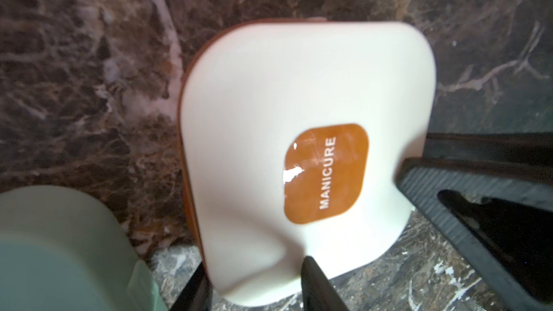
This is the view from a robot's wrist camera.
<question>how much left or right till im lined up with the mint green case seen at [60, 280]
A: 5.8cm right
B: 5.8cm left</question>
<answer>B</answer>
